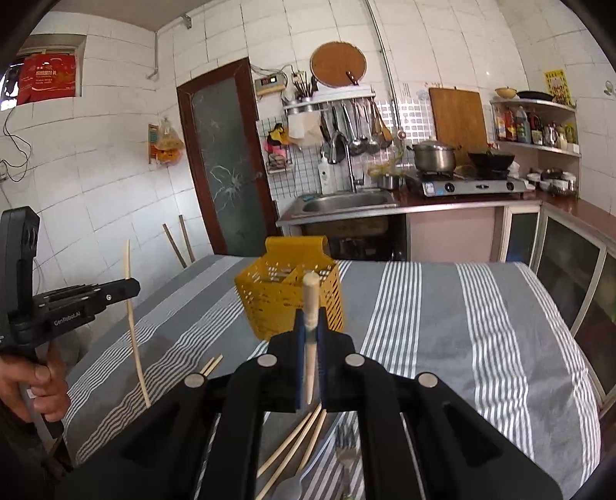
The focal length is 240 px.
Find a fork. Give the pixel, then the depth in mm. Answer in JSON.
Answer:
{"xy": [347, 442], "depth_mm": 209}

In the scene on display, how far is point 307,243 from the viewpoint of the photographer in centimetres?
37.1

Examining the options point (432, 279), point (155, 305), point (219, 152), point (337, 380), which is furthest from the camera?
point (219, 152)

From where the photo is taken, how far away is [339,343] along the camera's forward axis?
0.09m

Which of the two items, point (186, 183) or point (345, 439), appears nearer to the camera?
point (345, 439)

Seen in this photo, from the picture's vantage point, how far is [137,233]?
1.36 m

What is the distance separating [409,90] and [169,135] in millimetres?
1777

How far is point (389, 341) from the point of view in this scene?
34.9 cm

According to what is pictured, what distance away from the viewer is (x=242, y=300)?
0.38 meters

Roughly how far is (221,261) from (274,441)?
622 millimetres

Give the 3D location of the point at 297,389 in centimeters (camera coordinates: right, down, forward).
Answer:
(-0.3, 4.4, 6.7)

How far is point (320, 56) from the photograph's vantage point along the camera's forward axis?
1190 millimetres

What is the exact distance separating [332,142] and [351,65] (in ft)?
1.95

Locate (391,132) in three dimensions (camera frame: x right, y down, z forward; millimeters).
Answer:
(540, -781, 1338)

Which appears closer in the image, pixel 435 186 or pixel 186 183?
pixel 435 186

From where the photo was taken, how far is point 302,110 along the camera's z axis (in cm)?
131.6

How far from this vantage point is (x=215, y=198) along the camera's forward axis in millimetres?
1776

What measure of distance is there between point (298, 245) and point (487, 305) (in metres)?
0.38
